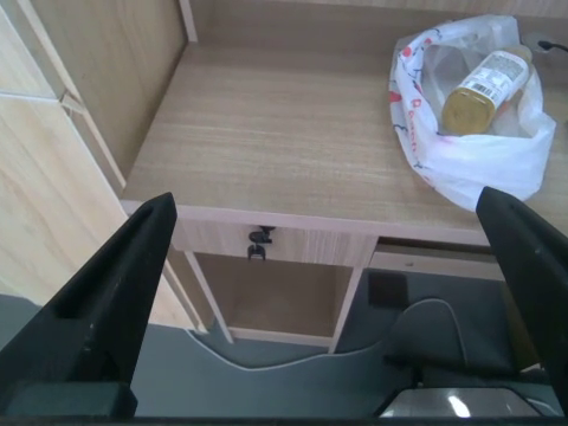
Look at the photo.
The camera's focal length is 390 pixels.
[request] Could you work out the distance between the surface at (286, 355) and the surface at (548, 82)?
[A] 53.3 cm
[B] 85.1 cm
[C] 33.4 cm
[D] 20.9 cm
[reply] [B] 85.1 cm
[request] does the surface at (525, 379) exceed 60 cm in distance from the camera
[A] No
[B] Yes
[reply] [B] Yes
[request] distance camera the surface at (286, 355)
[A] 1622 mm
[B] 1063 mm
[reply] [B] 1063 mm
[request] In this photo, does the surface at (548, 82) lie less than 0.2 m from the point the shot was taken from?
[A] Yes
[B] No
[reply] [B] No
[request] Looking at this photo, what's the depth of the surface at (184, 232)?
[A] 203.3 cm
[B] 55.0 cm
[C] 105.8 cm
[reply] [B] 55.0 cm
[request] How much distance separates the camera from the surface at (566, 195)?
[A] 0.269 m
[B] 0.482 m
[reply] [B] 0.482 m
